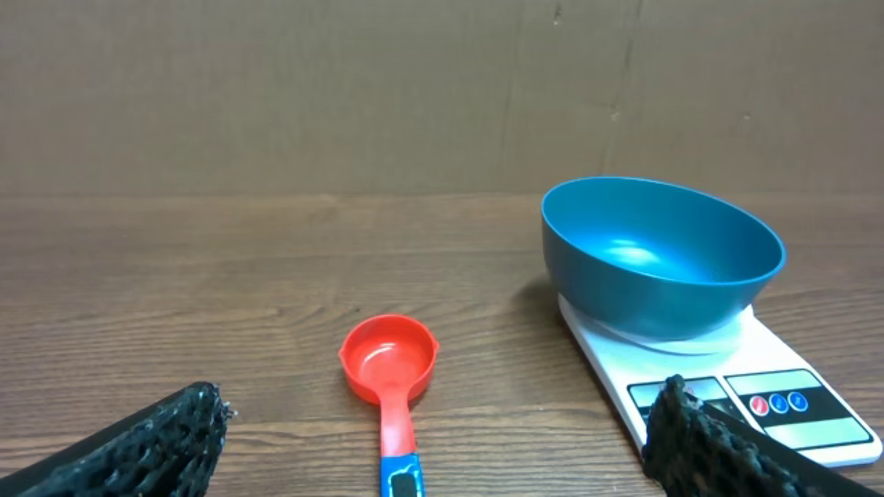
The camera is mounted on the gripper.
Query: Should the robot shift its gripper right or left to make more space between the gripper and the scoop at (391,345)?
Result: right
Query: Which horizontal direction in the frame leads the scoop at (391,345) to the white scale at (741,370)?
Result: right
